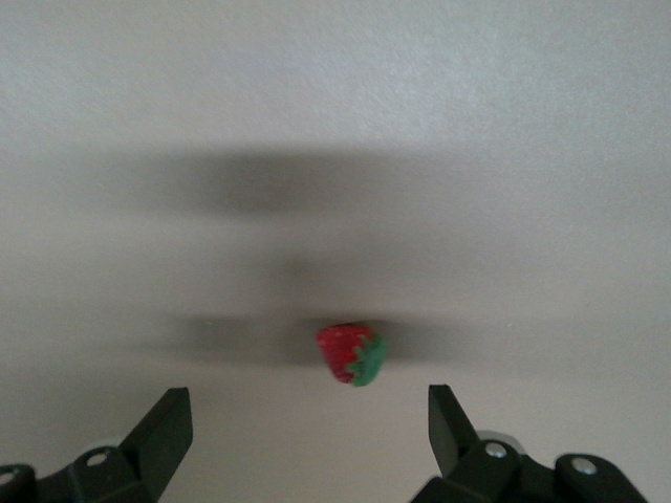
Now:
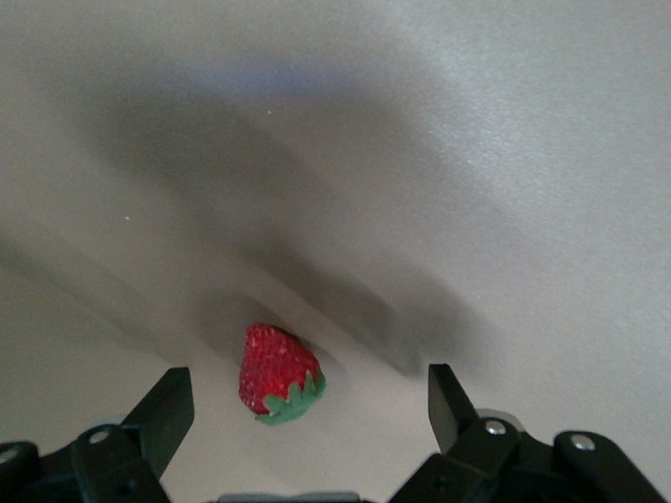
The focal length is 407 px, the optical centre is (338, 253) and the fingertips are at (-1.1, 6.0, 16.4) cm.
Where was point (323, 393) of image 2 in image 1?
[383, 343]
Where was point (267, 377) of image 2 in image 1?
[340, 354]
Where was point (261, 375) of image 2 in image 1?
[336, 356]
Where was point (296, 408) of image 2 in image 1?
[371, 362]
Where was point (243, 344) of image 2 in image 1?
[321, 349]
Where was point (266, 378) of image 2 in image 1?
[340, 355]
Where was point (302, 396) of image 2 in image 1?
[366, 351]
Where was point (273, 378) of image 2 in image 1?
[343, 353]
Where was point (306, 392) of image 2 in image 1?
[368, 348]
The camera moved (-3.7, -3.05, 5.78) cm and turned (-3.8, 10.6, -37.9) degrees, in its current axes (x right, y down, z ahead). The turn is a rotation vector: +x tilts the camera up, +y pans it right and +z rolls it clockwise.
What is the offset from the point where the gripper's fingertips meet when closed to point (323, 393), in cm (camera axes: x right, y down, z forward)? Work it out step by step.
Match in image 1: (383, 343)
Lens distortion: small
Without the rotation = (383, 343) rotated by (3.8, -10.6, 37.9) degrees = (257, 302)
Shift in y = 302 − 393 = -91 px
Pixels from centre = 302 − 253 = 49 px
Depth = (focal length × move down − pixels from centre × move ahead) / shift = (407 × (-3.05) − 49 × 5.78) / (-91) = (-1241.35 − 283.22) / (-91) = -1524.57 / (-91) = 16.8 cm
Right of the camera = (x − centre x) × depth / focal length = (323 − 338) × 16.8 / 407 = -0.6 cm
Down from the camera = (y − centre y) × depth / focal length = (393 − 253) × 16.8 / 407 = 5.8 cm
Offset = (right, down, depth) − fingertips = (-0.6, 5.8, 16.8) − (-1.1, 6.0, 16.4) = (0.5, -0.2, 0.4) cm
Is that point where the fingertips would close? yes
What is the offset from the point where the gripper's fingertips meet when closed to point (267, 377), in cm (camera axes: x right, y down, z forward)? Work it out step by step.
Match in image 1: (340, 354)
Lens distortion: small
Without the rotation = (340, 354) rotated by (3.8, -10.6, 37.9) degrees = (214, 285)
Shift in y = 285 − 377 = -92 px
Pixels from centre = 285 − 253 = 32 px
Depth = (focal length × move down − pixels from centre × move ahead) / shift = (407 × (-3.05) − 32 × 5.78) / (-92) = (-1241.35 − 184.96) / (-92) = -1426.31 / (-92) = 15.5 cm
Right of the camera = (x − centre x) × depth / focal length = (267 − 338) × 15.5 / 407 = -2.7 cm
Down from the camera = (y − centre y) × depth / focal length = (377 − 253) × 15.5 / 407 = 4.7 cm
Offset = (right, down, depth) − fingertips = (-2.7, 4.7, 15.5) − (-1.1, 6.0, 16.4) = (-1.6, -1.3, -0.9) cm
Is that point where the fingertips would close? maybe
